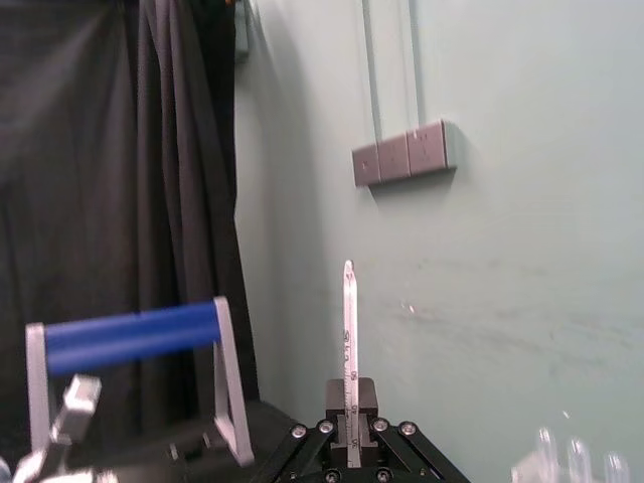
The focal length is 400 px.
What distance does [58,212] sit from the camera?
1173 mm

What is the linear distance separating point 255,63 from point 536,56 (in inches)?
39.18

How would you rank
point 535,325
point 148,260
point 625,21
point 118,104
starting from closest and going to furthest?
point 625,21
point 535,325
point 148,260
point 118,104

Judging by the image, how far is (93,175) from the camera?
119.9 cm

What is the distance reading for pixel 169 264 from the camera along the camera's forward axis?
1.149 metres

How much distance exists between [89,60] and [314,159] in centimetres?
76.6

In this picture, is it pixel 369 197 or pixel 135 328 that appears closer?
pixel 135 328

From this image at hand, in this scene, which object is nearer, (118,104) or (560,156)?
(560,156)

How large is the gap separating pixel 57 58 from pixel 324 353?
1.191 m

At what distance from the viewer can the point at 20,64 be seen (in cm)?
115.0

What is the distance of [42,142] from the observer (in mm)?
1162

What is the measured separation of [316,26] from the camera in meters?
1.061

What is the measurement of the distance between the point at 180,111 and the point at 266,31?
0.465 meters

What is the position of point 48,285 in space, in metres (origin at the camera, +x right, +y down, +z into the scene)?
(-0.822, 0.111, 1.164)

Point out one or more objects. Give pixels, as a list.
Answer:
- thermometer (349, 326)

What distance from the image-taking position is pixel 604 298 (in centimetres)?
57.2

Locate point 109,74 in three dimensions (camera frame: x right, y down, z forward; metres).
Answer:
(-0.675, -0.539, 1.222)

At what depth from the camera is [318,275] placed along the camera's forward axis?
1172 mm
